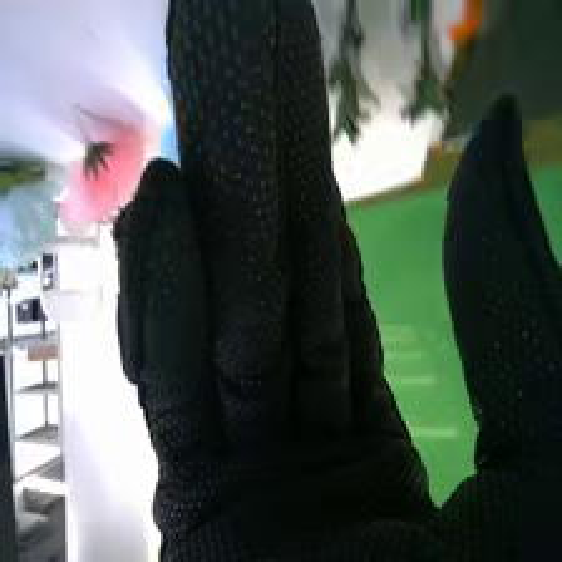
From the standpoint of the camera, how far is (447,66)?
14.7 cm

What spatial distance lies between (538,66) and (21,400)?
5.166m

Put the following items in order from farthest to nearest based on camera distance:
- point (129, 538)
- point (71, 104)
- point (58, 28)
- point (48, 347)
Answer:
point (48, 347) > point (129, 538) > point (71, 104) > point (58, 28)

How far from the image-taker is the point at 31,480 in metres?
3.830

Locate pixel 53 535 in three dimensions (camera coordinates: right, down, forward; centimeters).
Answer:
(-297.9, 187.0, 364.5)

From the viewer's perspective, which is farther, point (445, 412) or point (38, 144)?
point (445, 412)

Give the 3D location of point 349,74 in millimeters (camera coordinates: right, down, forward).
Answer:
(34, -59, 143)

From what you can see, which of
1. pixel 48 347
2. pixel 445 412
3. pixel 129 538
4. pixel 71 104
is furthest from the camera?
pixel 48 347

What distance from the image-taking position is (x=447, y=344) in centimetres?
107.0

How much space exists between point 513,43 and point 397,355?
106.6 centimetres

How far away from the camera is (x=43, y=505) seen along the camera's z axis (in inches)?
152.87

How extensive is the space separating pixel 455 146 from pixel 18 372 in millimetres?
5107

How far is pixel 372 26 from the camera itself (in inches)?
4.79

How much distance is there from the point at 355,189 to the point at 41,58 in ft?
0.840

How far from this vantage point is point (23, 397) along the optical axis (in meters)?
3.743

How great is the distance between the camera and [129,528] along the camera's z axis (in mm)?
2875

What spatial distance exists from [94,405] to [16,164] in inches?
136.63

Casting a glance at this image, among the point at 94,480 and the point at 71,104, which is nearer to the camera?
the point at 71,104

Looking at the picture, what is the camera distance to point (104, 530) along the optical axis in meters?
2.967

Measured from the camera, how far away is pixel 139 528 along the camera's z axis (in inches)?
111.83

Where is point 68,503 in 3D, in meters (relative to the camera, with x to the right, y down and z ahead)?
(-2.384, 1.398, 3.117)

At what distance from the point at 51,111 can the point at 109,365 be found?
3323mm

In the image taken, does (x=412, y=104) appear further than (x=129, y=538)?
No
